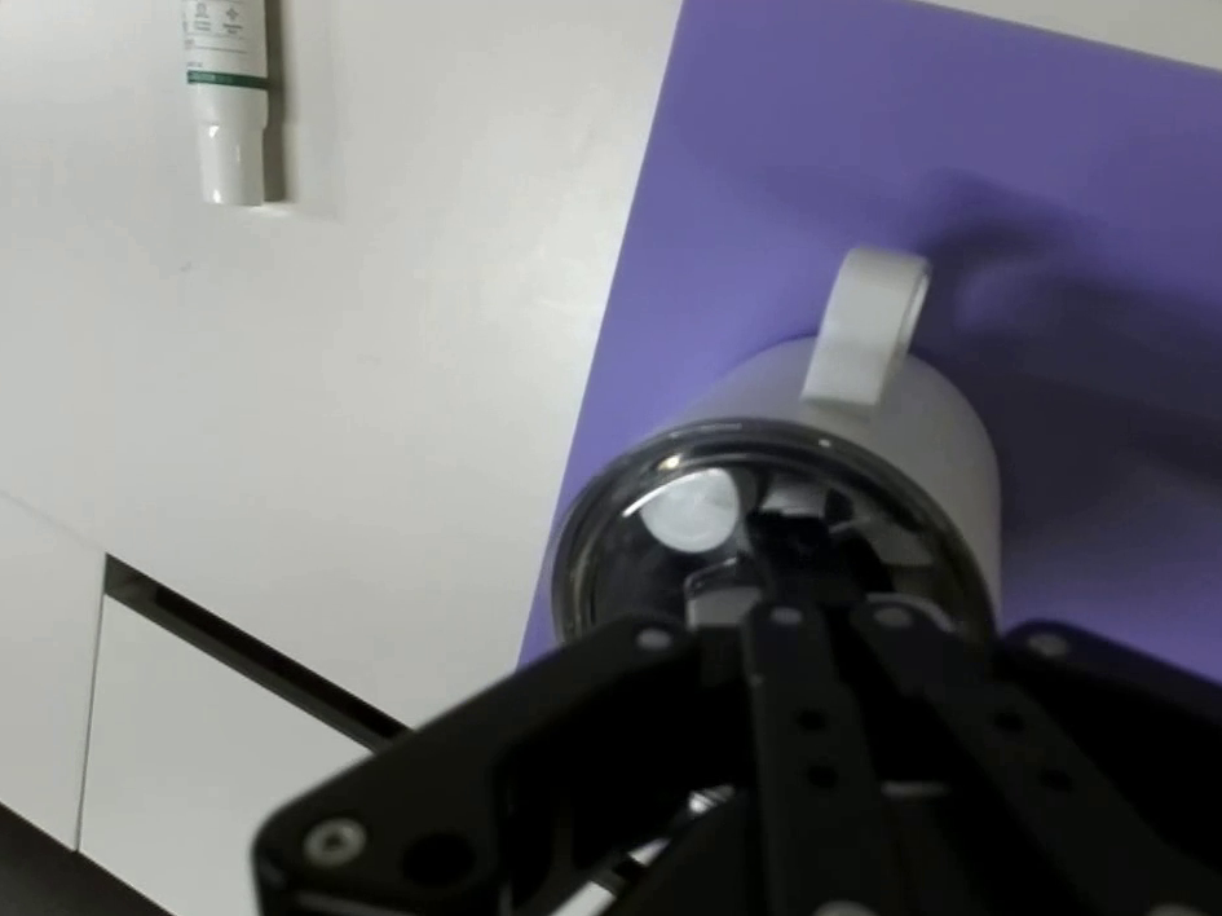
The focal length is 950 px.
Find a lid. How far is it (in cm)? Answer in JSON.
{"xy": [666, 541], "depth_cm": 18.9}
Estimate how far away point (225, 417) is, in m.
0.350
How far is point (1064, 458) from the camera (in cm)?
24.8
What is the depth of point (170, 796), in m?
0.427
